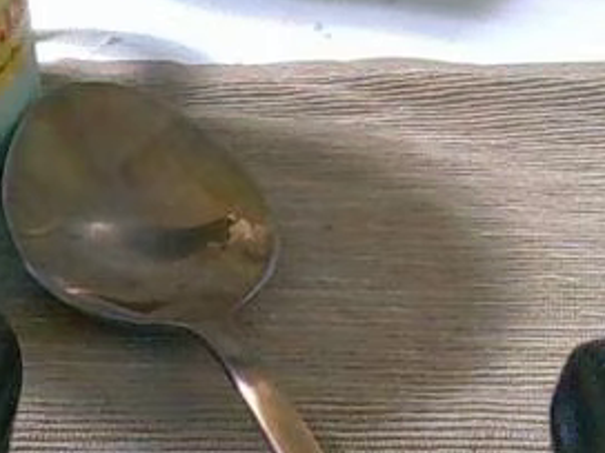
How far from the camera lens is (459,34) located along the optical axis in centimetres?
20.4

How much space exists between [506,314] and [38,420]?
2.56 inches

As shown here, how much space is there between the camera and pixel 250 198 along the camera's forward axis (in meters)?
0.140

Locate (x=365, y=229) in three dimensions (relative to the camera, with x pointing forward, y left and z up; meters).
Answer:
(0.142, -0.010, -0.001)

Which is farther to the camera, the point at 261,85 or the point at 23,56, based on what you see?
the point at 261,85

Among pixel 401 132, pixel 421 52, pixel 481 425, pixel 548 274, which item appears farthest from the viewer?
pixel 421 52

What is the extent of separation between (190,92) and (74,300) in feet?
0.221

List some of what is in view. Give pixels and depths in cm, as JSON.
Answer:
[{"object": "metal spoon", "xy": [145, 214], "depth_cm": 13.3}]

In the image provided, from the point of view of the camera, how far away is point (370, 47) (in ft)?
0.647

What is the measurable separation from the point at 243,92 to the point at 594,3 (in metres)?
0.091

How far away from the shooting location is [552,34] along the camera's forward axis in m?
0.204

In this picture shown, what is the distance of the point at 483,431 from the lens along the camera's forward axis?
10.9cm

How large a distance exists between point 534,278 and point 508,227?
0.041ft

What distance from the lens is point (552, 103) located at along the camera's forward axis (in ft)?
0.577

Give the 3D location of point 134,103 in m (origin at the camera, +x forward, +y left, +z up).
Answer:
(0.152, 0.029, 0.021)

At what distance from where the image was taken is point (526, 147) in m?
0.163

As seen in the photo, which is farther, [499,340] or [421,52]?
[421,52]

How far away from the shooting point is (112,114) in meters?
0.149
